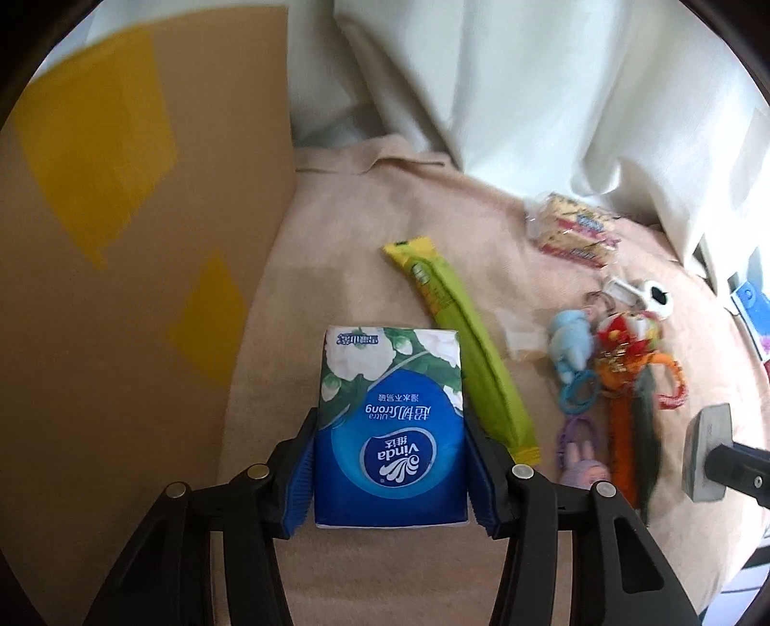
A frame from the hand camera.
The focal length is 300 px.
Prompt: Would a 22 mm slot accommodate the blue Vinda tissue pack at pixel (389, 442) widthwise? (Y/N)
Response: N

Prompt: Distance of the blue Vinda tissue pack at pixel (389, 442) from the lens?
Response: It's 95 mm away.

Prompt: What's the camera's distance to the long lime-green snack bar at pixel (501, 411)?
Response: I'd estimate 134 mm.

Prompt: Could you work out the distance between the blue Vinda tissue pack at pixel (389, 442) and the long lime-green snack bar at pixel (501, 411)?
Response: Around 68 mm.

